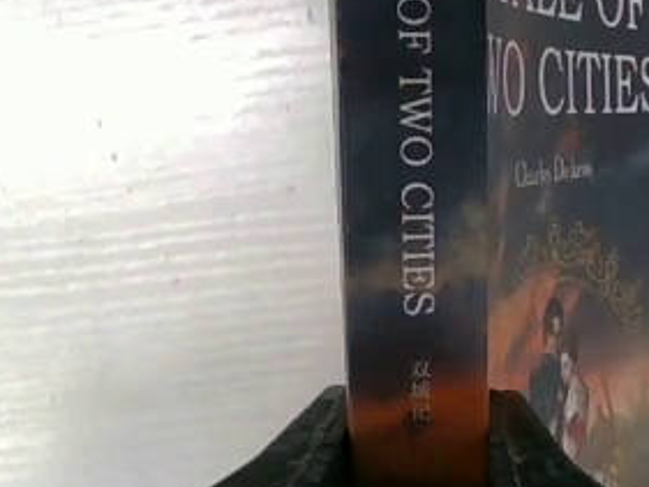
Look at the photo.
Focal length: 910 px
How far does point (x=338, y=418) lie from the point of view of this shot? Roughly is fine. Don't use digits. Thirteen centimetres
Determine the distance from point (x=331, y=363) to point (x=615, y=181). Roughly is fine. Don't use digits. Nine centimetres
Compared with point (x=615, y=181), is point (x=331, y=363) farther from the camera? (yes/no) Yes
what's the real distance point (x=40, y=402) to point (x=162, y=54)
Roughly is fine. Don't use digits. Ten centimetres
Camera distance of point (x=40, y=402)? Roughly is fine. Don't use digits. Twenty-five centimetres
For this image, determine the depth of point (x=162, y=54). Roughly is fine. Don't use digits. Twenty-four centimetres
What's the distance to point (x=225, y=317) from the camera position? Roughly is fine. Don't use digits. Twenty-four centimetres
